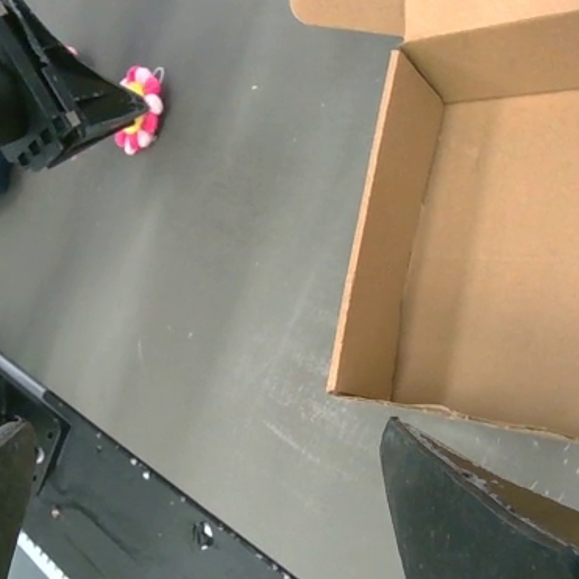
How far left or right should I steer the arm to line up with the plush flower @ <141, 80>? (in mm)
Left: 62 millimetres.
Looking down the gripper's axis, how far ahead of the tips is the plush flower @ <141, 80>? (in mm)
407 millimetres.
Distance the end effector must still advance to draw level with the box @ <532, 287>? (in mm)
144 millimetres.
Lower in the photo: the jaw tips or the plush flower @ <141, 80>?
The jaw tips.
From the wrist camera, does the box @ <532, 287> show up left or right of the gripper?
Right.
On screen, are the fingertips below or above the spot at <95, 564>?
Above.
